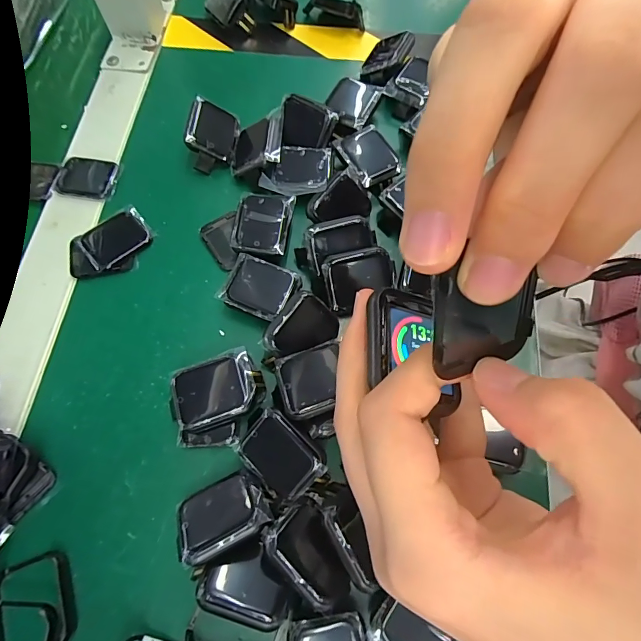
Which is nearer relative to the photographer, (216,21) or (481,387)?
(481,387)

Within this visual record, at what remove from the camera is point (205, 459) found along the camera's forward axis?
22.2cm

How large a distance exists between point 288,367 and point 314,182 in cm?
13.1

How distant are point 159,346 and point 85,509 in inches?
3.78

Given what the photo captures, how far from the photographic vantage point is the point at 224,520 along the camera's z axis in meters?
0.192

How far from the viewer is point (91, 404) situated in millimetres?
232

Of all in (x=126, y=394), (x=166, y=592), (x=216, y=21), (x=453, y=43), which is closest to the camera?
(x=453, y=43)

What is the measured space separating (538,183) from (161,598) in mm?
241

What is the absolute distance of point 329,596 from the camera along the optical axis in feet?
0.596

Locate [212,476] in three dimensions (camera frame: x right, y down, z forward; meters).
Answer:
(-0.060, 0.086, 0.219)

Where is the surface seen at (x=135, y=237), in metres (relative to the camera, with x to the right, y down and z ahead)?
(-0.125, -0.055, 0.266)

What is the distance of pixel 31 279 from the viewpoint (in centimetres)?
26.0

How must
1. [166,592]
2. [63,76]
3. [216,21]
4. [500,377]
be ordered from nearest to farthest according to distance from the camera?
[500,377], [166,592], [216,21], [63,76]

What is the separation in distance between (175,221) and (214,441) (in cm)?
15.5

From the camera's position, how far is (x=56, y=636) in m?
0.190

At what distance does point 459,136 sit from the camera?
75 millimetres

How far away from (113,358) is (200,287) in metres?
0.068

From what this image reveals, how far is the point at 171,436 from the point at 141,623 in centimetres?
8.9

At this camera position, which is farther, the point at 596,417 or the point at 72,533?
the point at 72,533

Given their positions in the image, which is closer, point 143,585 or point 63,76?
point 143,585

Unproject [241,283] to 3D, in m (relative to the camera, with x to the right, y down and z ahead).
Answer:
(-0.049, -0.023, 0.242)

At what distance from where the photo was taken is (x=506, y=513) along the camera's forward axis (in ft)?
0.419

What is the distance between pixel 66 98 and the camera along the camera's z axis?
43.2 cm
